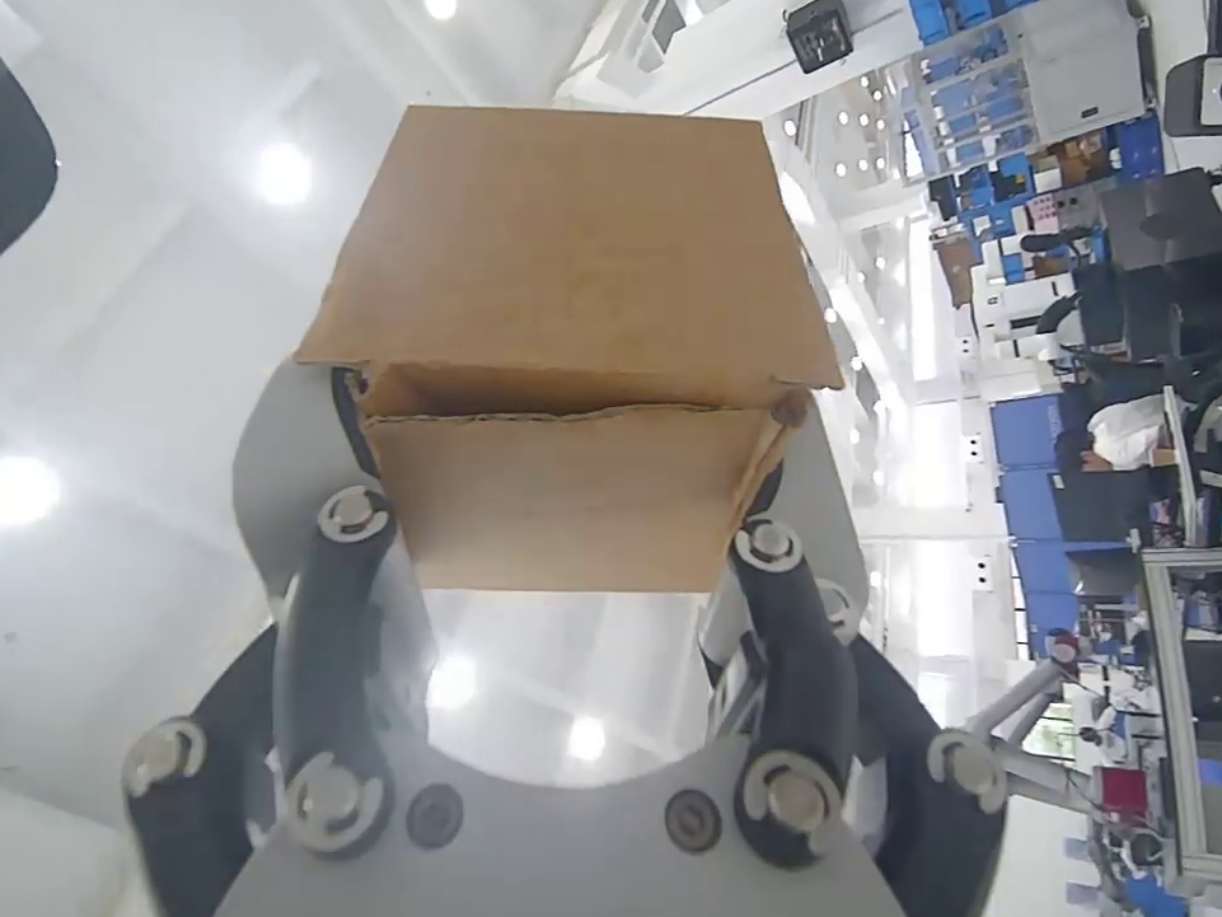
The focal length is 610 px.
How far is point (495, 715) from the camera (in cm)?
613.4
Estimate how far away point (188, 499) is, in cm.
489.3
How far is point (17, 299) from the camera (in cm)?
390.5
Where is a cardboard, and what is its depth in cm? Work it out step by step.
Position in the image: (576, 313)
Edges: (302, 343), (836, 358)
Span in the image = √((836 - 302)² + (358 - 343)²) = 534 px
Physical span ≈ 8.6 cm
Distance from the camera = focal length · physical span / span in the image = 610 · 8.6 / 534 = 9.8 cm
